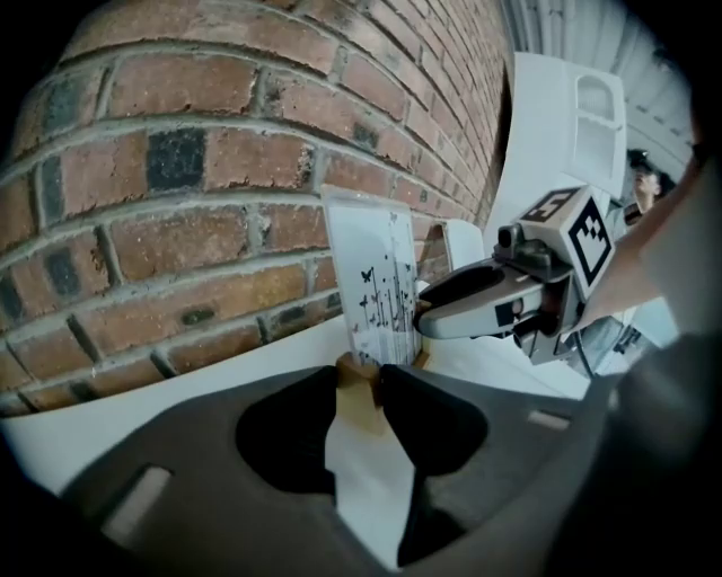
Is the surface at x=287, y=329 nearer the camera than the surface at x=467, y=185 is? Yes
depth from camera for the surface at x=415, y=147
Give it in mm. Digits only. 216
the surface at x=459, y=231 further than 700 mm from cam No
